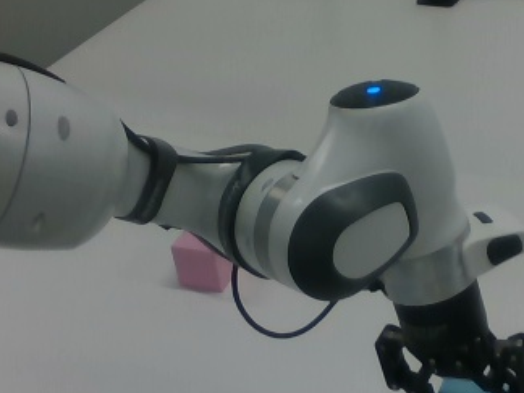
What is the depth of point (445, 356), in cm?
85.6
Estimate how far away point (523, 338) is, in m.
0.828
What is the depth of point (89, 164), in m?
0.566
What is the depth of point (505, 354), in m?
0.832
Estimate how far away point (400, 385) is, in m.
0.906
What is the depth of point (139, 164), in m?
0.716
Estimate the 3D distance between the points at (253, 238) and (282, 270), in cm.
3.7
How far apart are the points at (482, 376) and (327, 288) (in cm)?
21.1
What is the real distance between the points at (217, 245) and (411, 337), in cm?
18.5
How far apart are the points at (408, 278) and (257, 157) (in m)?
0.153
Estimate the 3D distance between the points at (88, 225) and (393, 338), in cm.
38.3
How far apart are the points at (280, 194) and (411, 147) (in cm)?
10.4
